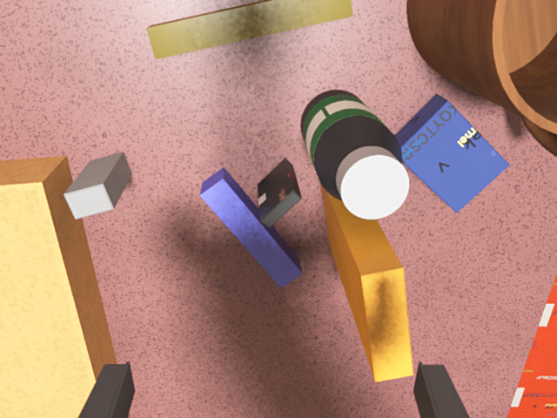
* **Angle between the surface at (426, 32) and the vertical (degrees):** 0 degrees
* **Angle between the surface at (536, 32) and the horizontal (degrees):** 0 degrees
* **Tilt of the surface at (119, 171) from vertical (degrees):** 0 degrees
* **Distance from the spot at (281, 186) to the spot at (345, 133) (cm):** 7 cm
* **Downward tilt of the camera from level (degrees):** 65 degrees
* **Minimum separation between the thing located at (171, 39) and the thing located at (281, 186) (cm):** 8 cm
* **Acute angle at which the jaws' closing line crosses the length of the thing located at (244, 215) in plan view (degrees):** 54 degrees
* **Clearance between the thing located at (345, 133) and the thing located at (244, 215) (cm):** 5 cm
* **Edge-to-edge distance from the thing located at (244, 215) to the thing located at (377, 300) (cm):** 2 cm
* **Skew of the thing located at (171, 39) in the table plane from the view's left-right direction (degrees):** 11 degrees
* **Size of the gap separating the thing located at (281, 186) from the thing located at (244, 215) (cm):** 1 cm
